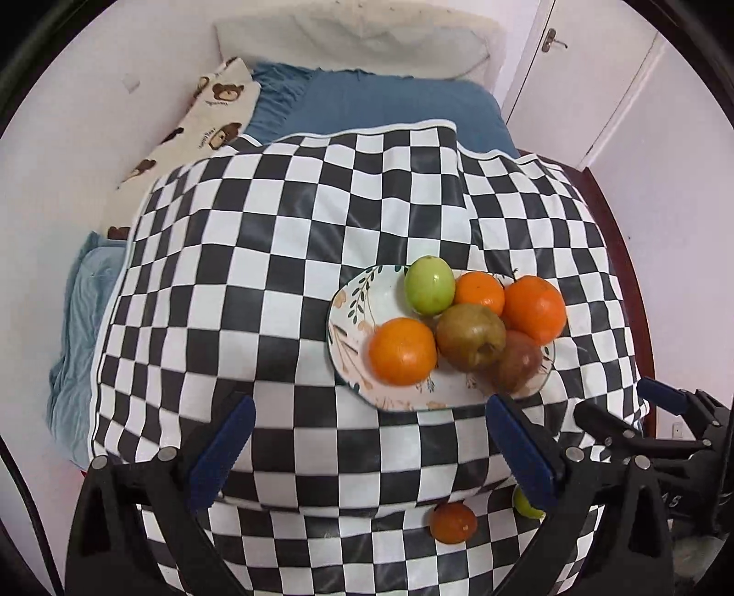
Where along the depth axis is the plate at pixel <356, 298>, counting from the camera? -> 0.300 metres
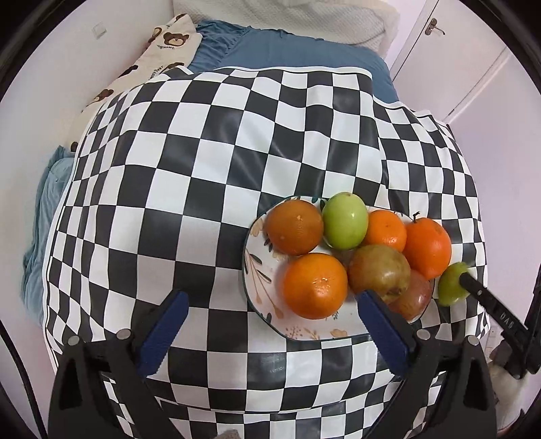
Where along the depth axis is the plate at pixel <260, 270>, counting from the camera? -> 0.206 metres
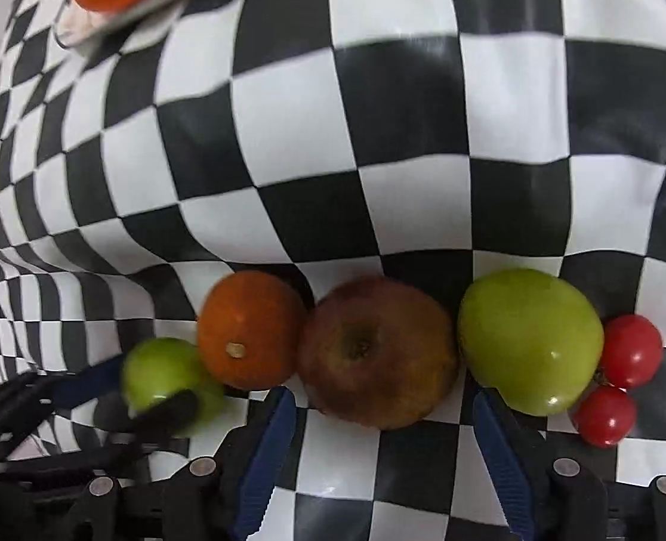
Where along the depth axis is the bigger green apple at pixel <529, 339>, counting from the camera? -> 0.111 metres
